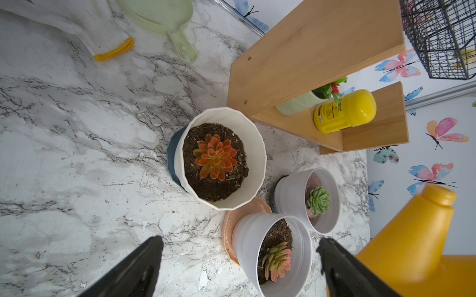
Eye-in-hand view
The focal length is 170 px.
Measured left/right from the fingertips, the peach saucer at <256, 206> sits 3.9 centimeters right.
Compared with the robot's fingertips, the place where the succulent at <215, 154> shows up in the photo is higher.
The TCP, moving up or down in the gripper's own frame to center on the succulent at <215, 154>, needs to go 2.6 centimeters down.
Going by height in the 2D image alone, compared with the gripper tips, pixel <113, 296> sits lower.
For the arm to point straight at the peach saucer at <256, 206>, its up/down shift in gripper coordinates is 19.8 centimeters down.
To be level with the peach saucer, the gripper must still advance 23.3 centimeters.
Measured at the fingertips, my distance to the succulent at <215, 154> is 16.0 centimeters.
